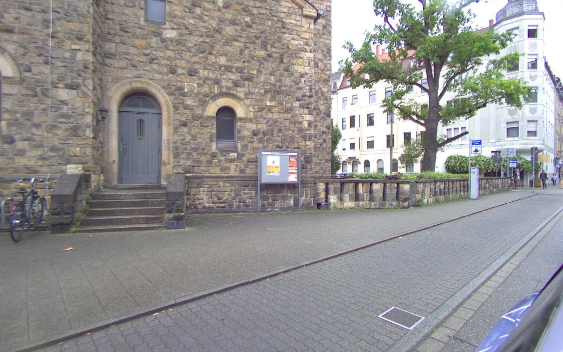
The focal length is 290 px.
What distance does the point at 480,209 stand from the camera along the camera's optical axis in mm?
11302

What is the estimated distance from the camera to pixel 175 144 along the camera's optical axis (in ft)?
29.4

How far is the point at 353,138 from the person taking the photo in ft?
160

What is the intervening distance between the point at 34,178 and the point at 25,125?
5.19 ft

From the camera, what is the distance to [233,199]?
9.35 meters

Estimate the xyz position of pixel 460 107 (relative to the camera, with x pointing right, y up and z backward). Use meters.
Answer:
(14.21, 4.86, -22.59)

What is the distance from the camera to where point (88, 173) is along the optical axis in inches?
290

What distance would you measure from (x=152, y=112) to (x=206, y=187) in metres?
2.77

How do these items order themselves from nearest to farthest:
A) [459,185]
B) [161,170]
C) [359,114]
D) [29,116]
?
[29,116] < [161,170] < [459,185] < [359,114]

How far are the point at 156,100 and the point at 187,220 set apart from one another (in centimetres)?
388

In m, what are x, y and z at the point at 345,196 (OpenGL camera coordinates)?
(2.47, -0.83, -10.60)

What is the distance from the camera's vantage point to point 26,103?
6957 mm

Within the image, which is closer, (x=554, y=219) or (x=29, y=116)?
(x=29, y=116)

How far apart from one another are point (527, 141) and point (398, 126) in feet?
50.0

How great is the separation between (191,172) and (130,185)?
1.75 meters

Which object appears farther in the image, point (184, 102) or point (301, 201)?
point (301, 201)

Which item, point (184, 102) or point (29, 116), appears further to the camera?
point (184, 102)

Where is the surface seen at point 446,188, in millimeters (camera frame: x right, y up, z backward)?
(8277, -749, -14269)

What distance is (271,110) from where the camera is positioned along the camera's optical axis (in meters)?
9.84

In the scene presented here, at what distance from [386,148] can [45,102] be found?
44301mm

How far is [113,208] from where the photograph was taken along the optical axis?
22.8 ft

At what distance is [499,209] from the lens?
11.9 meters

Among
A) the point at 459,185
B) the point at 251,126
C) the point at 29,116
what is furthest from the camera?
the point at 459,185
